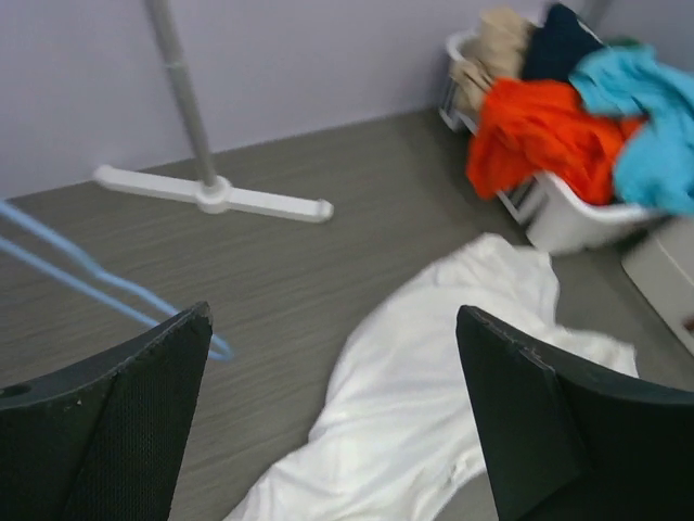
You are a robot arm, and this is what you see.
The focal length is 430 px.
**Determine whether point 192,252 or point 464,316 is closer to the camera.**
point 464,316

**Determine whether point 375,253 or point 162,408 is closer to the camera.**
point 162,408

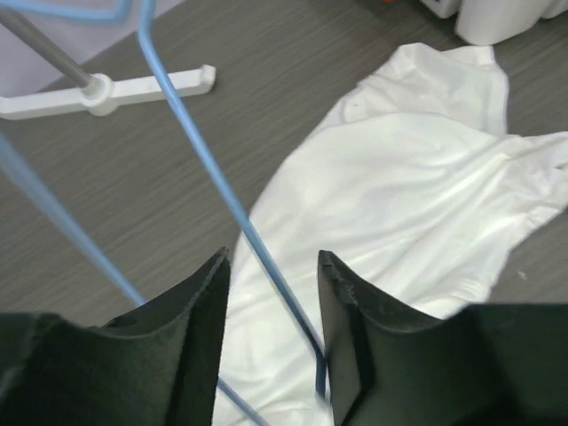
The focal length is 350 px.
**Determine whether point 234,320 or point 102,321 is closer to the camera.**
point 234,320

**Determine whether point 506,131 or point 256,43 is closer to the camera.**
point 506,131

